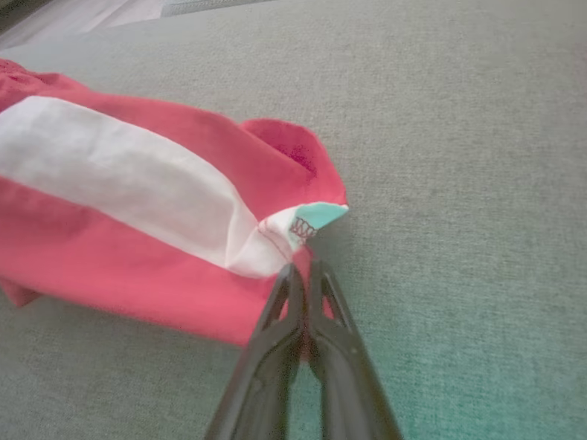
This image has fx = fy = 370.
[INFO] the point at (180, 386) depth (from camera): 14.2 cm
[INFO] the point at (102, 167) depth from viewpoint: 14.0 cm
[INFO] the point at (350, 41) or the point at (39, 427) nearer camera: the point at (39, 427)
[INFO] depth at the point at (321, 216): 12.2 cm
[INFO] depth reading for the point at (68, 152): 14.3 cm
